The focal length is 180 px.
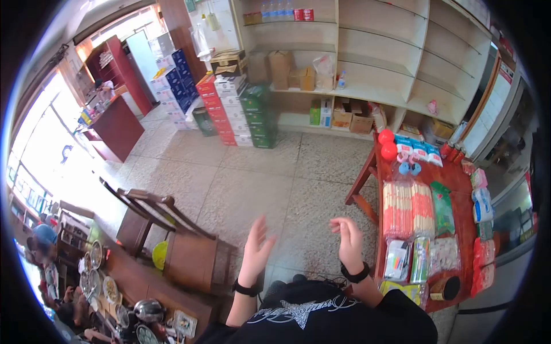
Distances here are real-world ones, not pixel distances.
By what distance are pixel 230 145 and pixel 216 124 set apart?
1.053ft

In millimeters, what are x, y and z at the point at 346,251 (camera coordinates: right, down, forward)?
(150, 167, 323)

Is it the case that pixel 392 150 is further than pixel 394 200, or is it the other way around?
pixel 392 150

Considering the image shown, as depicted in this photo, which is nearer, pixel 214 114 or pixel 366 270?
pixel 366 270

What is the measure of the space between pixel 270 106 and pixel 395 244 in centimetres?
155.2

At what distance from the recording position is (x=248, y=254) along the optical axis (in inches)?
13.25

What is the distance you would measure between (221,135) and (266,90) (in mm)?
796

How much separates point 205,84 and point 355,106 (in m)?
1.498

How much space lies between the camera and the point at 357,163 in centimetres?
167.7

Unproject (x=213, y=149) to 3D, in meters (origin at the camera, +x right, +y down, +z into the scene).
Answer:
(-0.755, -0.274, 2.051)

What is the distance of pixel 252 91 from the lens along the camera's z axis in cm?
145.8

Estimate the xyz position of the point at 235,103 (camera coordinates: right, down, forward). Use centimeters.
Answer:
(-36.5, -63.2, 149.7)

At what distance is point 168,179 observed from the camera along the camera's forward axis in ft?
6.203

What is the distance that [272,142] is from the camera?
6.262ft

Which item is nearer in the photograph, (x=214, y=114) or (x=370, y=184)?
(x=370, y=184)

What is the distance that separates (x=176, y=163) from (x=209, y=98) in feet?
3.381

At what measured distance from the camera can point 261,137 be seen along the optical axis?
1.812 m

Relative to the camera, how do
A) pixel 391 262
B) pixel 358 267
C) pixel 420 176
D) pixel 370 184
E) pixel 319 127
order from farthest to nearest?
pixel 319 127 > pixel 370 184 > pixel 420 176 > pixel 391 262 > pixel 358 267

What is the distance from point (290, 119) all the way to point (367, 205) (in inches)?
49.12

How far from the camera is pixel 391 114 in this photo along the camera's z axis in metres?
1.528

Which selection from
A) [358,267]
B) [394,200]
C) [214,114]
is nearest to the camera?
[358,267]

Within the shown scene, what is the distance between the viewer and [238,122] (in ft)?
5.586

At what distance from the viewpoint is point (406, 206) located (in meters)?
0.550
